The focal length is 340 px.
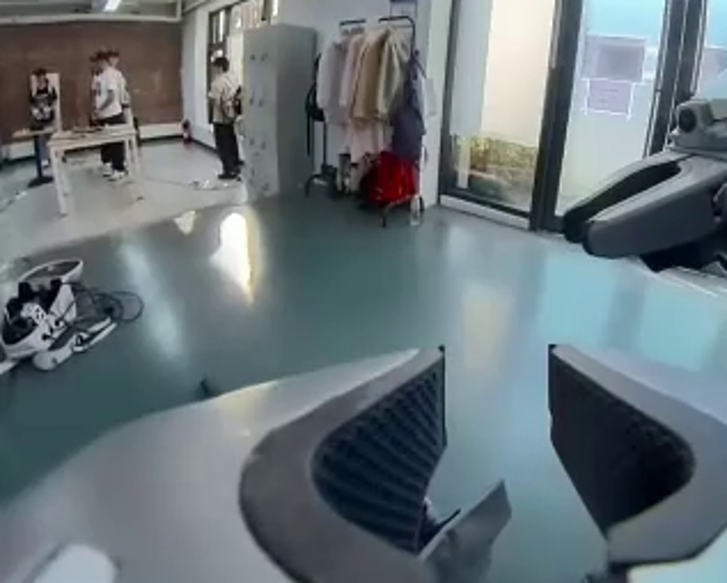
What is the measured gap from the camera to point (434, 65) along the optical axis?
7.194 feet

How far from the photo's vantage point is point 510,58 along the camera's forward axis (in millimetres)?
1914

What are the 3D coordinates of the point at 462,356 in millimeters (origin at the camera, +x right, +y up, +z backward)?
(388, -281, -1438)

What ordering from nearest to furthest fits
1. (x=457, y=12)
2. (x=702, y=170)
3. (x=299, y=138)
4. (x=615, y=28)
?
(x=702, y=170)
(x=615, y=28)
(x=457, y=12)
(x=299, y=138)

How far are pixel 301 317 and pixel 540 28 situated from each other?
90.84 inches

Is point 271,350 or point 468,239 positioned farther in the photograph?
point 468,239

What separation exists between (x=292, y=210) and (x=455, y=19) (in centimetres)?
200.8

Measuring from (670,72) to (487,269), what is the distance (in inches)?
65.55

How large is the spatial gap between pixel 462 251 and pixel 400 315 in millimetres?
737

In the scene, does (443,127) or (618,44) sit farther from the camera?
(443,127)

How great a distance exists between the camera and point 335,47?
91.92 inches

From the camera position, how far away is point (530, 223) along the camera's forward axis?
2297 mm

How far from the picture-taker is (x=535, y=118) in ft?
6.473

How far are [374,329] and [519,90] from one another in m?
1.880

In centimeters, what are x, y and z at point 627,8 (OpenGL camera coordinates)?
(145.8, 164.5, -116.0)

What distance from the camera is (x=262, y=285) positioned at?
6.351 ft

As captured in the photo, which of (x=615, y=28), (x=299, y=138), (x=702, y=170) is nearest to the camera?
(x=702, y=170)

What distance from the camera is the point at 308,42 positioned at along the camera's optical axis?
9.536 feet

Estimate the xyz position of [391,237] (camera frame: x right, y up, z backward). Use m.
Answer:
(0.177, 0.359, -2.386)

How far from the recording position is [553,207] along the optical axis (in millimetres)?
2155

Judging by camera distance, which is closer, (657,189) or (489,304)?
(657,189)

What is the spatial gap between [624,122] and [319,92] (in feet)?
7.524

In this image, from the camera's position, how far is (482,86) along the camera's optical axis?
217.8cm
